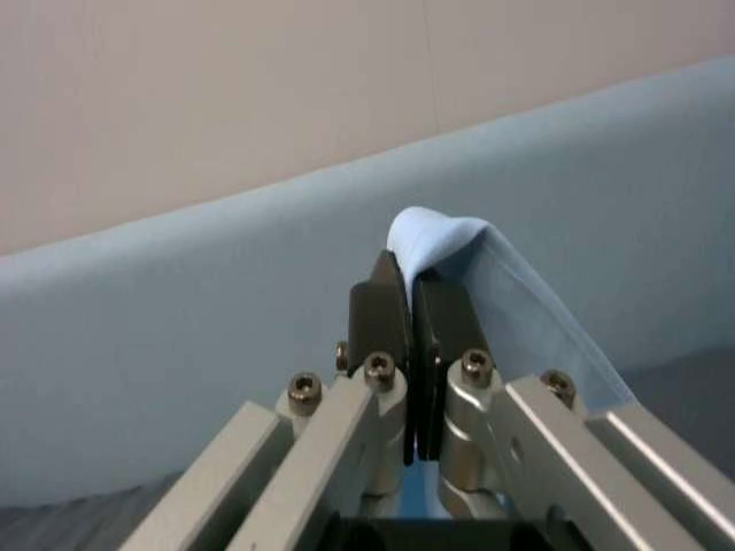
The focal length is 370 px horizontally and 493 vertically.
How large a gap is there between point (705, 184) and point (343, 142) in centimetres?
61.1

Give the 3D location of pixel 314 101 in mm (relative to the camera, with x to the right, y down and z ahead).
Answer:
(-93, -244, 685)

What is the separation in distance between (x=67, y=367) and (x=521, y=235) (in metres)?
0.824

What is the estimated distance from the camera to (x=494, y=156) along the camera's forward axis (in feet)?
1.981

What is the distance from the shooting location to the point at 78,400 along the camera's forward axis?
0.687 m

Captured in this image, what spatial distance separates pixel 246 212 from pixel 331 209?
14.7cm

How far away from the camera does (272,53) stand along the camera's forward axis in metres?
0.659

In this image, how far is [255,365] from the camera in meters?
0.672

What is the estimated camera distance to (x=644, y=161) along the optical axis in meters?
0.599

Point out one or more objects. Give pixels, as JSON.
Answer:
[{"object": "shirt", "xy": [459, 246]}]

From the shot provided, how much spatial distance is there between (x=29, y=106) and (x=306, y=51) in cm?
50.7

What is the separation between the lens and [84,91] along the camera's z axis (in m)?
0.665

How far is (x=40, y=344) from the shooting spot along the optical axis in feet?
2.174

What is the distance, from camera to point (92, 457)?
0.714m

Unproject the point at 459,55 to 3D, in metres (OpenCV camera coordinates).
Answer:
(0.172, -0.302, 0.671)
